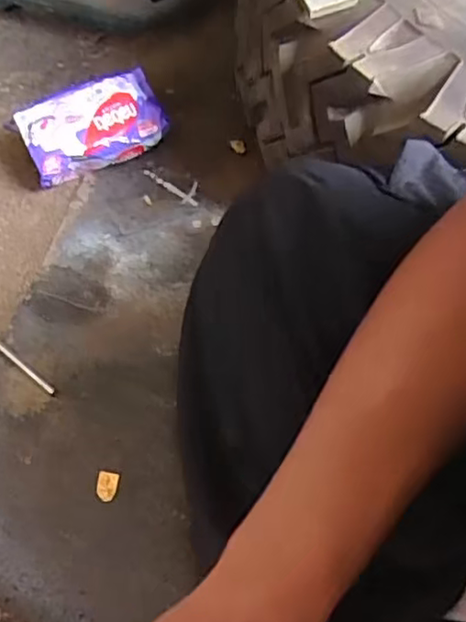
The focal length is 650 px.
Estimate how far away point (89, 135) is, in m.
0.689
